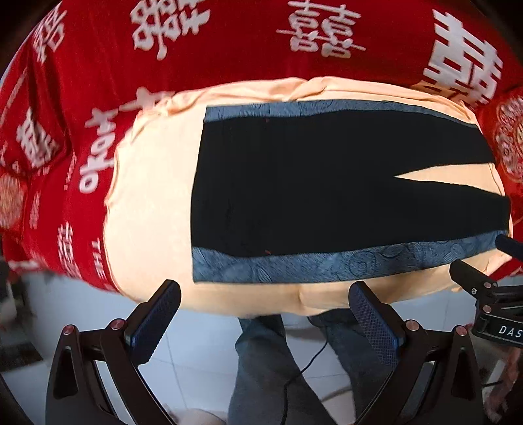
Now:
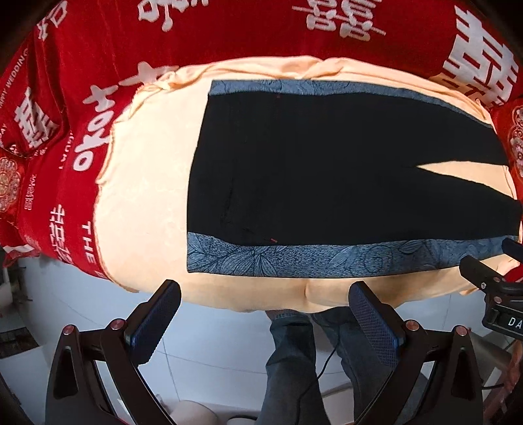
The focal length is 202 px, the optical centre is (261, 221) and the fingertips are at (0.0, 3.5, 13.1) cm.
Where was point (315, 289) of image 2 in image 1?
[308, 294]
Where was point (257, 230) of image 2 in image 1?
[252, 242]
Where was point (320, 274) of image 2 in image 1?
[310, 280]
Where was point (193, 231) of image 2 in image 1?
[197, 246]
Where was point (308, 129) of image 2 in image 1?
[295, 150]
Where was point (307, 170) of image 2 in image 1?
[294, 188]
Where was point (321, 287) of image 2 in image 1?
[313, 291]
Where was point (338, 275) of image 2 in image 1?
[326, 279]
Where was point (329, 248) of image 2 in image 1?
[316, 256]
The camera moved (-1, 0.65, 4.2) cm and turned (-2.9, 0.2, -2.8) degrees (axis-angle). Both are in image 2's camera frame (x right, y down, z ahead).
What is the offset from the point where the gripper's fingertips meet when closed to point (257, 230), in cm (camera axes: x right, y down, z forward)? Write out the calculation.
Same point in image 1: (252, 242)
Lens distortion: small
With the camera's turn undone = (252, 242) rotated by (2.9, -0.2, 2.8) degrees = (251, 231)
Parallax in x = 251 − 257 = -6 px, too small to triangulate
Depth ≈ 28.1 cm
Right of the camera = (x − centre x) × depth ÷ focal length = (257 − 261) × 28.1 ÷ 202 = -0.6 cm
Down from the camera = (y − centre y) × depth ÷ focal length = (230 − 221) × 28.1 ÷ 202 = 1.3 cm
Offset = (right, down, depth) − fingertips = (-0.6, 1.3, 28.1) − (0.0, 3.5, 13.1) = (-0.6, -2.2, 15.0) cm
Would closing now pinch that exact spot? no
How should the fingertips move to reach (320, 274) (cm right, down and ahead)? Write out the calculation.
Same point in image 1: (310, 280)
Lens distortion: small
With the camera's turn undone = (310, 280) rotated by (2.9, -0.2, 2.8) degrees = (306, 271)
Parallax in x = 306 − 320 = -14 px
Pixels from centre = 306 − 261 = 45 px
Depth = (focal length × move right − pixels from centre × move ahead) ÷ parallax = (202 × (-1) − 45 × 4.2) ÷ (-14) = (-202 − 189) ÷ (-14) = -391 ÷ (-14) = 27.9 cm
Right of the camera ≈ 8.7 cm
Down from the camera ≈ 7.8 cm
Offset = (right, down, depth) − fingertips = (8.7, 7.8, 27.9) − (0.0, 3.5, 13.1) = (8.7, 4.3, 14.8) cm
Would closing now pinch that exact spot? no
